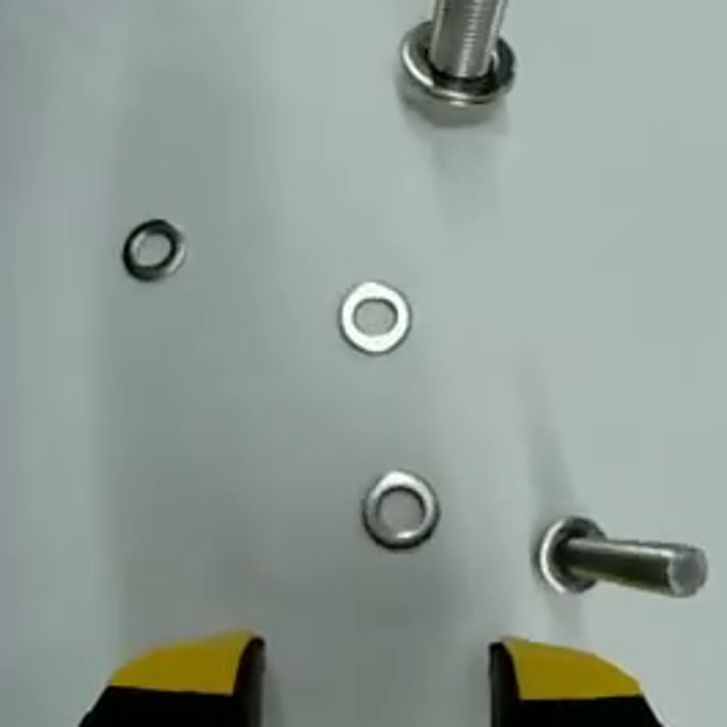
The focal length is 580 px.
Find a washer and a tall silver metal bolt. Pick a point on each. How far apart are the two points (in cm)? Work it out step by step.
Washer: at (371, 294), depth ≈ 15.5 cm
Tall silver metal bolt: at (456, 56), depth ≈ 14.5 cm
Offset across the image ≈ 7.4 cm
Depth offset = 15.5 - 14.5 = 1.0 cm
Distance = sqrt(offset across the image^2 + depth offset^2) = sqrt(7.4^2 + 1.0^2) = 7.5 cm
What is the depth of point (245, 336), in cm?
15.3
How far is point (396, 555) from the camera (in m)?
0.141
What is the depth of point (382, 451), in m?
0.147
